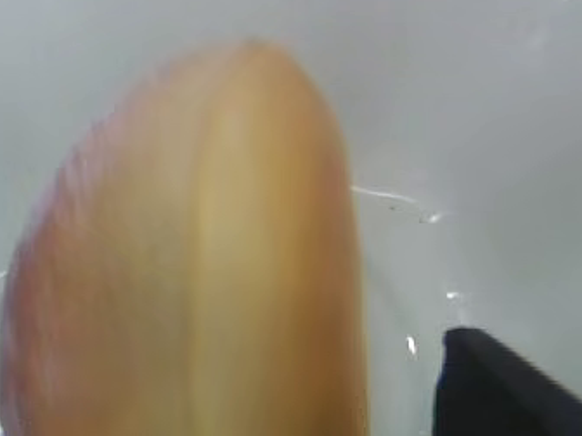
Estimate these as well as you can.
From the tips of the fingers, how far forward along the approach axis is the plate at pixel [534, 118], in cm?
7.3 cm

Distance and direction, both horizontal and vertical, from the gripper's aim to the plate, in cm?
right: 7.4 cm / up: 1.7 cm

